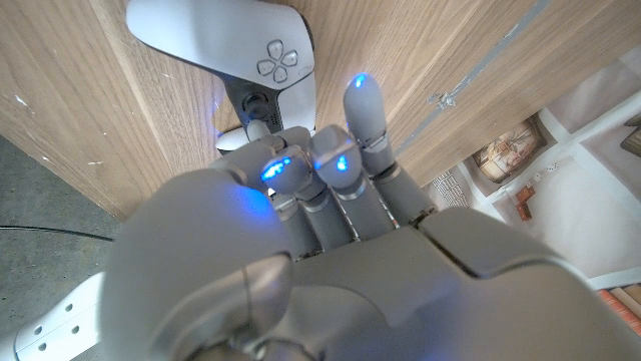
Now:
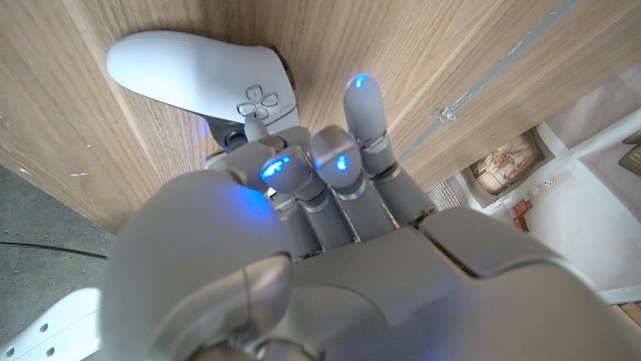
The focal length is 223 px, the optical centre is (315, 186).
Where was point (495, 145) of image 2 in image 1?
[497, 133]
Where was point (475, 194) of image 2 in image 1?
[478, 182]
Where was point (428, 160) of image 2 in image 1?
[430, 149]
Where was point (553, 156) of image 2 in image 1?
[555, 142]
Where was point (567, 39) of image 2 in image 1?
[564, 20]
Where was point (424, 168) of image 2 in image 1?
[426, 158]
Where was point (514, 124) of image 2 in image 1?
[515, 111]
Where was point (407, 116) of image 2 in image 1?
[407, 102]
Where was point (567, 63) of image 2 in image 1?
[566, 46]
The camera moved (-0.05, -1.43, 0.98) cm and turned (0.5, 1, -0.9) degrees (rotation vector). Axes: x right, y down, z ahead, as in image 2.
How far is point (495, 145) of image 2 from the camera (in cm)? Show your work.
In image 1: (497, 133)
Lens distortion: small
With the camera's turn undone = (497, 133) rotated by (-0.5, -1, 0.9) degrees = (491, 139)
Parallax in y = 139 - 145 = -6 px, too small to triangulate
Estimated depth ≈ 46.3 cm
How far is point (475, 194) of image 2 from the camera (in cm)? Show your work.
In image 1: (478, 182)
Lens distortion: small
With the camera's turn undone = (478, 182) rotated by (-0.5, -1, 0.9) degrees = (472, 186)
Parallax in y = 186 - 194 = -8 px, too small to triangulate
Estimated depth ≈ 54.4 cm
